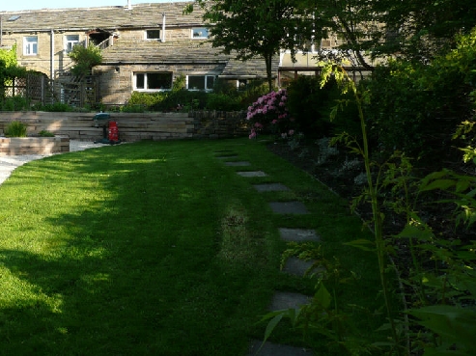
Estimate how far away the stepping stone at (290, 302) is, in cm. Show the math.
Opposite edges: (271, 301), (309, 301)
Physical size ≈ 30.1 cm
Size in pixels = 309 - 271 = 38 px
Focal length ≈ 480 px
Depth = focal length × physical size / size in pixels = 480 × 30.1 / 38 = 380.2 cm
